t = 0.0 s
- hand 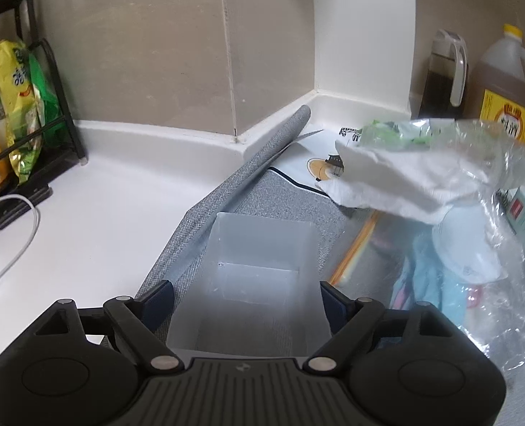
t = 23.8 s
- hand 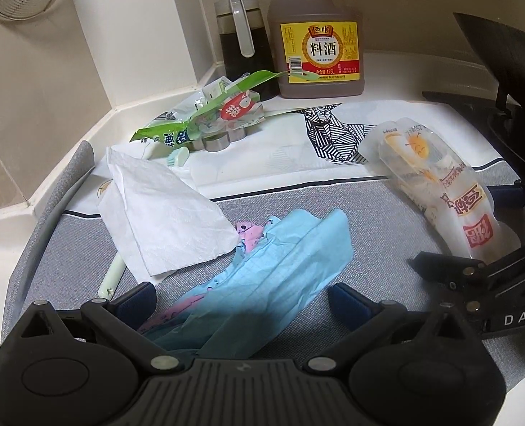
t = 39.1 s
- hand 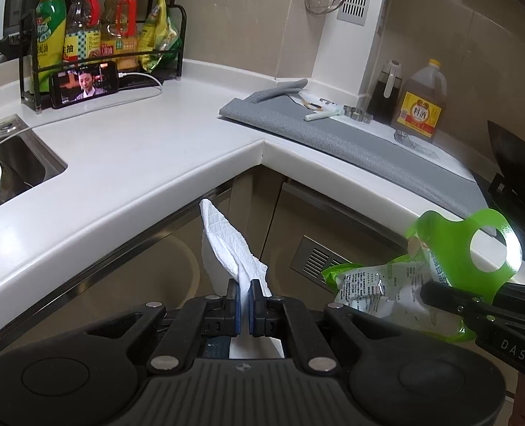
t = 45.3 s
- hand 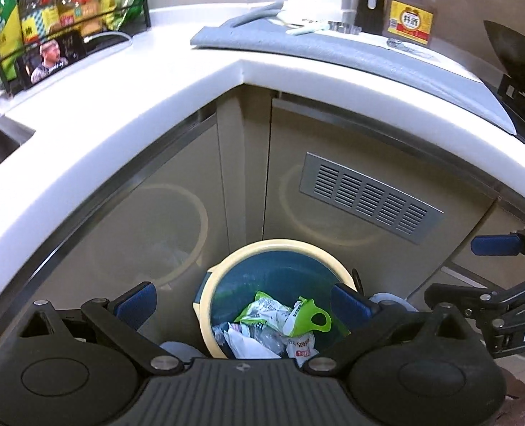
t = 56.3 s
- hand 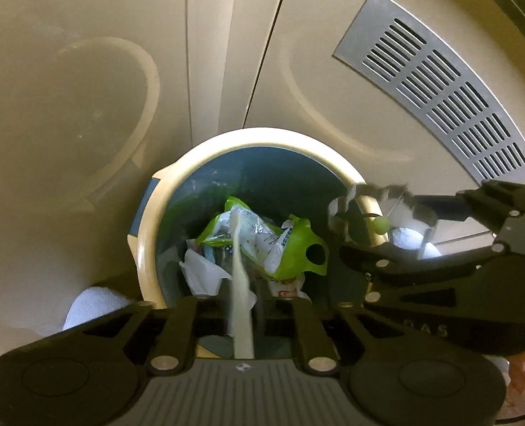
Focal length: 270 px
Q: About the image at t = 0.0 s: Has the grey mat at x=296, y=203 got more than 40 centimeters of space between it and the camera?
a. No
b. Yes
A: a.
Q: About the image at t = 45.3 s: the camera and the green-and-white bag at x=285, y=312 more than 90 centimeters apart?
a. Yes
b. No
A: b.
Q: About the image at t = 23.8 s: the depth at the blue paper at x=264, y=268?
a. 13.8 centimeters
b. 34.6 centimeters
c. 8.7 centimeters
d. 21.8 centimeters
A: a.
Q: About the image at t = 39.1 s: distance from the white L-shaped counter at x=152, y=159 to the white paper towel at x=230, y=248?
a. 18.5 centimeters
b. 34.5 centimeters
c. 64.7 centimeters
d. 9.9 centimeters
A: a.
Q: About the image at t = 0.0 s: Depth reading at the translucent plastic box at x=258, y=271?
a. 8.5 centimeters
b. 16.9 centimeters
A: b.
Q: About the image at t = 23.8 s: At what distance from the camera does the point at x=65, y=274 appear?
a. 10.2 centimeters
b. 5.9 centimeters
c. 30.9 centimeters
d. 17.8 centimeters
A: d.
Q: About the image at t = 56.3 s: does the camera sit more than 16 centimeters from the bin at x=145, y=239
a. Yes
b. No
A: a.
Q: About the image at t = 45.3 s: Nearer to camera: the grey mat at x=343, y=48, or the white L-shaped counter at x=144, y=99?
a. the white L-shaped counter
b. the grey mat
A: a.
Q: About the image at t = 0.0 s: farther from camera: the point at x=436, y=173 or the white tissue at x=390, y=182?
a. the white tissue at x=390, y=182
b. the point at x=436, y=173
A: a.
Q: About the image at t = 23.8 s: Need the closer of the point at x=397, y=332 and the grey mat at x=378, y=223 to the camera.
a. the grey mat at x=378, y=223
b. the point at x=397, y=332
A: b.
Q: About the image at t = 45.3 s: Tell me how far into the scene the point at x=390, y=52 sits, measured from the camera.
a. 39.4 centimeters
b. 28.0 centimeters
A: a.
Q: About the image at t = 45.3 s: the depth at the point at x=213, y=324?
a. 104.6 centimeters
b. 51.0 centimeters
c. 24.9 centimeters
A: b.
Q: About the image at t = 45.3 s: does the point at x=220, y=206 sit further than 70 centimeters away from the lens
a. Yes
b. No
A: b.
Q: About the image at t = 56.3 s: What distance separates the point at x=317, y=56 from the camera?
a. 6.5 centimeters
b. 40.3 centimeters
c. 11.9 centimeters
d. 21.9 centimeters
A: d.
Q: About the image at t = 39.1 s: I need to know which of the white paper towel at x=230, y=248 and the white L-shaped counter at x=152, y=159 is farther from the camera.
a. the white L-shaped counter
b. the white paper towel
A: a.
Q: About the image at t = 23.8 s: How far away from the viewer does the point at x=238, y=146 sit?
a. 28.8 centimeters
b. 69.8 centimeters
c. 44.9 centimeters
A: a.
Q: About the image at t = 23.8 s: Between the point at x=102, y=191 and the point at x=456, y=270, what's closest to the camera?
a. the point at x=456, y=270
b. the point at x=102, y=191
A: a.
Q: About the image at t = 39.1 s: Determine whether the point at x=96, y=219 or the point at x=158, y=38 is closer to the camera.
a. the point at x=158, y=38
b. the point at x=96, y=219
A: b.
